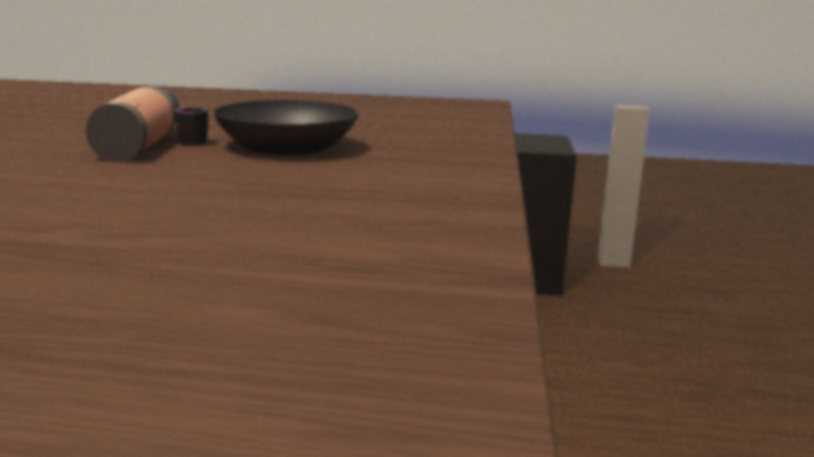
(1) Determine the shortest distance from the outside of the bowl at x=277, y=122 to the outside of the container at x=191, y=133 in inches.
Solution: 0.3 inches
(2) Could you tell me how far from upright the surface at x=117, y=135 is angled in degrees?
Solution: 0°
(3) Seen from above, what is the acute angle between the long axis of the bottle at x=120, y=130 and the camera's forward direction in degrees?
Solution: 0°
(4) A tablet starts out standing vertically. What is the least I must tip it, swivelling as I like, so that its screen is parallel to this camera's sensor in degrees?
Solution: 17°
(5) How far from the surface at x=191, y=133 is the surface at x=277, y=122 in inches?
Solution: 4.0 inches
